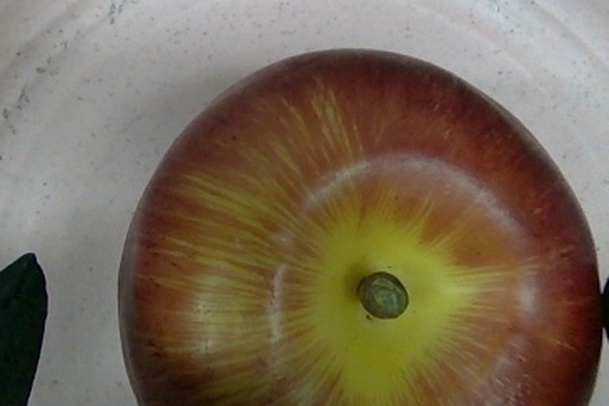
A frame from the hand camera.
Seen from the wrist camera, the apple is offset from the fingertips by 0.4 centimetres to the right.
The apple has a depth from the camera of 9.0 centimetres.
